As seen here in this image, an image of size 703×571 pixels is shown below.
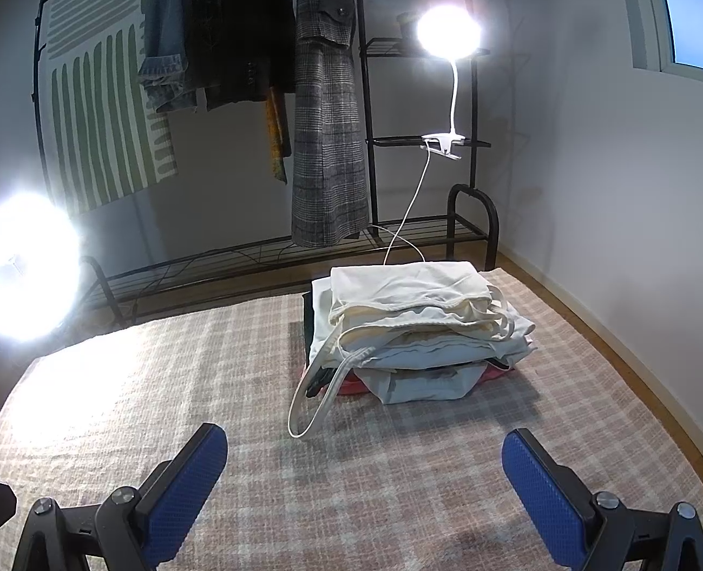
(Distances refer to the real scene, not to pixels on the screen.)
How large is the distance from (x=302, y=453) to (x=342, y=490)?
0.064 metres

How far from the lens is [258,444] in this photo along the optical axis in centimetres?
33.5

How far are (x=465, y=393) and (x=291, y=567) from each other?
0.894 ft

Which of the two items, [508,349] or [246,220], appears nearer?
[508,349]

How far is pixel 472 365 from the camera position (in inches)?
14.91

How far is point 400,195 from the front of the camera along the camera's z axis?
1581mm

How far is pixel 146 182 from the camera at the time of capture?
85.4 centimetres

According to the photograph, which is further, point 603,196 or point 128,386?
point 603,196

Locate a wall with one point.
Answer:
(655,223)

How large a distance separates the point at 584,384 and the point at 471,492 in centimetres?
24.1

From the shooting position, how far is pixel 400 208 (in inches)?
63.54

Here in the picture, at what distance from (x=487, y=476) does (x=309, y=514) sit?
0.179 meters

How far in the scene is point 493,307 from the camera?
1.307 ft

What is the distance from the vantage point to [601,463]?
0.851ft

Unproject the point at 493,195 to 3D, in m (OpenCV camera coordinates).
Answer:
(0.662, -0.445, 1.472)

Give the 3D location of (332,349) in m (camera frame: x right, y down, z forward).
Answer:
(-0.020, 0.067, 0.347)

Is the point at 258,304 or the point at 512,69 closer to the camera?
the point at 258,304

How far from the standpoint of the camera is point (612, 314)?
83.6cm
